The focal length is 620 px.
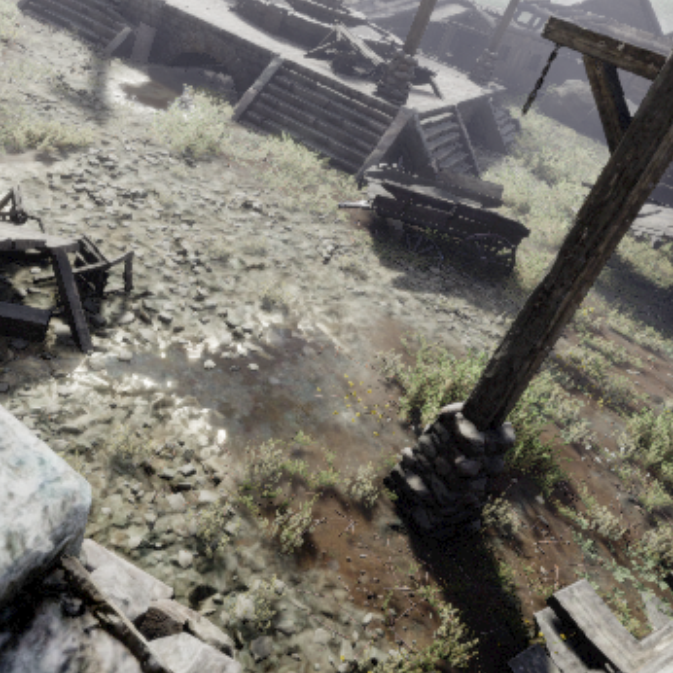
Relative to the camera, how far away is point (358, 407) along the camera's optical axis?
7.79 meters

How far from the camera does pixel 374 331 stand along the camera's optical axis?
365 inches

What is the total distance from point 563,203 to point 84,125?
13.8 metres

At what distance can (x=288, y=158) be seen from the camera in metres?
13.4

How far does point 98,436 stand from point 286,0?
18.1 meters

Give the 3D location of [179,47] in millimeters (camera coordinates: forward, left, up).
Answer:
(16211, 4432, 8169)

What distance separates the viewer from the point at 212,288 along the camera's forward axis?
28.3ft

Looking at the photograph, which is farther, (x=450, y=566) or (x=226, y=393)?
(x=226, y=393)

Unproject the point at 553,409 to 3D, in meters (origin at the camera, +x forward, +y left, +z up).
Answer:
(9.11, -2.93, -0.91)

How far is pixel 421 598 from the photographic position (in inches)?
238

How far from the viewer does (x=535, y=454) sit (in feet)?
26.0

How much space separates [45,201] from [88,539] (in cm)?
575

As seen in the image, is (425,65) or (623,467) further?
(425,65)

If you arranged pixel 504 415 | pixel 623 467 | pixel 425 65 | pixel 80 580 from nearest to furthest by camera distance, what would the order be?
pixel 80 580 → pixel 504 415 → pixel 623 467 → pixel 425 65

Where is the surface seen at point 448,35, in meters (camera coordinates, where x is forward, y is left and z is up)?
(31.53, -5.94, 16.06)

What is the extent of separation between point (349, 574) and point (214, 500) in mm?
1344

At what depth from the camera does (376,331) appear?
9291mm

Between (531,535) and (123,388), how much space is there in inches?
180

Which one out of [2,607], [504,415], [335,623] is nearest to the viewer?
[2,607]

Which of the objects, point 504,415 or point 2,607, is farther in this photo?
point 504,415

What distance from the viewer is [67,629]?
91 centimetres

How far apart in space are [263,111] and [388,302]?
24.3ft

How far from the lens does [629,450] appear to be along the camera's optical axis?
909 cm
